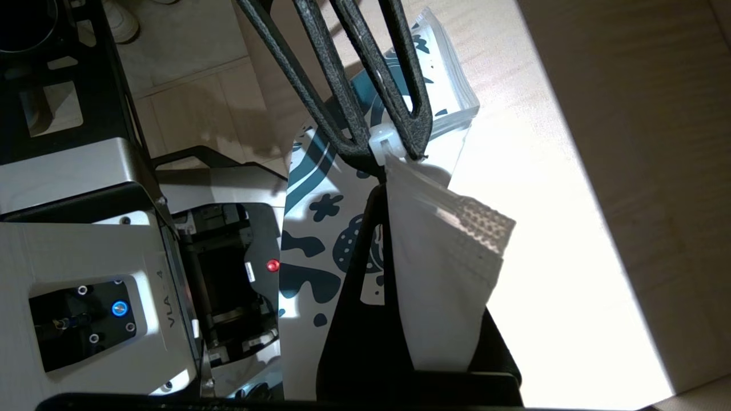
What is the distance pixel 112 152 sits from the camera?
39.7 cm

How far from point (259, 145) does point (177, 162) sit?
0.26m

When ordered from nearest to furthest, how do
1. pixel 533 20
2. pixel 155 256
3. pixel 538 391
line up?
pixel 538 391
pixel 533 20
pixel 155 256

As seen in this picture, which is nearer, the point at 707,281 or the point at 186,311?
the point at 707,281

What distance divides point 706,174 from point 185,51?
1.20 meters

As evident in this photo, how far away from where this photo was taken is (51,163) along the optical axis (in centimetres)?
39.1

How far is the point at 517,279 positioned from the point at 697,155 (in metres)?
0.17

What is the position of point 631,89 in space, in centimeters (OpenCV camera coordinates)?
(20.6, -8.9, 28.4)

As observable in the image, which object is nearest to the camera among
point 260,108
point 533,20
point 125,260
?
point 533,20

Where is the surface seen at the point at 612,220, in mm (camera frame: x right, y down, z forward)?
(183, 12, 273)

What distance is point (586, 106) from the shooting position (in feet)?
0.92

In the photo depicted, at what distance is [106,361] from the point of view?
0.886 feet

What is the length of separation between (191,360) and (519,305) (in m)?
0.34

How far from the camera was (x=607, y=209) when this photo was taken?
274 millimetres

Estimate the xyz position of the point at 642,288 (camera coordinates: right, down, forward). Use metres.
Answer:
(0.203, 0.062, 0.269)

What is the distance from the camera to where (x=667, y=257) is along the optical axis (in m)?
0.27

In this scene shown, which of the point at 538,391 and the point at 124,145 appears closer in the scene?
the point at 538,391

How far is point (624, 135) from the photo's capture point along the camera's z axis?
0.919 ft

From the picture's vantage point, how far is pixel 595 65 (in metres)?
0.28

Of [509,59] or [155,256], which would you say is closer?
[509,59]

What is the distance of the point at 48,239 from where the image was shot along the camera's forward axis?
248 millimetres

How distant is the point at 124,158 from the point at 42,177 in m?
0.08

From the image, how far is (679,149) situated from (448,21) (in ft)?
0.67
